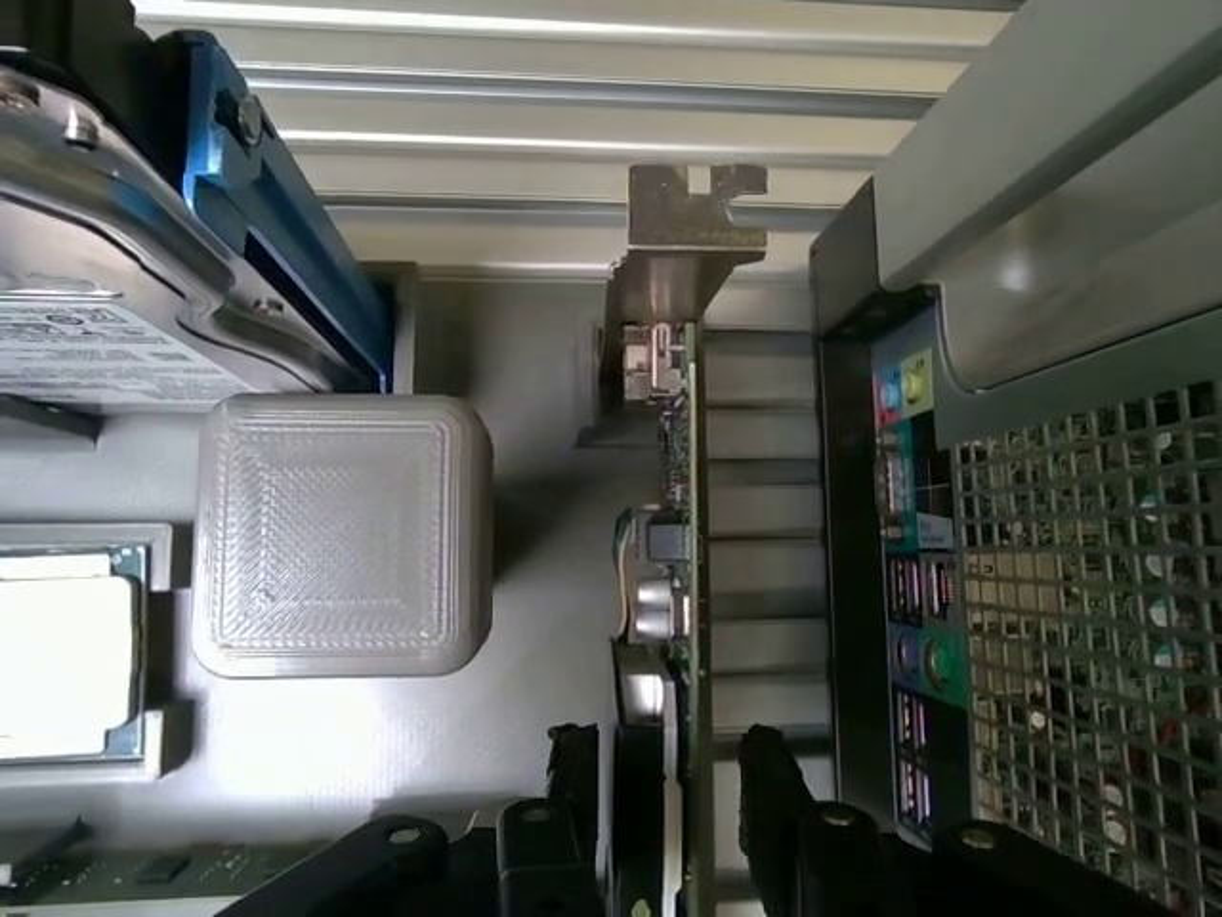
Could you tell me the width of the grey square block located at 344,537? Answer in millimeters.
Probably around 29 mm.

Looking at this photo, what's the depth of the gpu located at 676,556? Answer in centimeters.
14.0 cm, roughly.

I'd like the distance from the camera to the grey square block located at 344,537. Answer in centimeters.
About 7.4 cm from the camera.

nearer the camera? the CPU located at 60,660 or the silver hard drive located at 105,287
Pretty sure it's the silver hard drive.

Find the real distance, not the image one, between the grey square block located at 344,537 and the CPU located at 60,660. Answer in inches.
They're about 6.6 in apart.

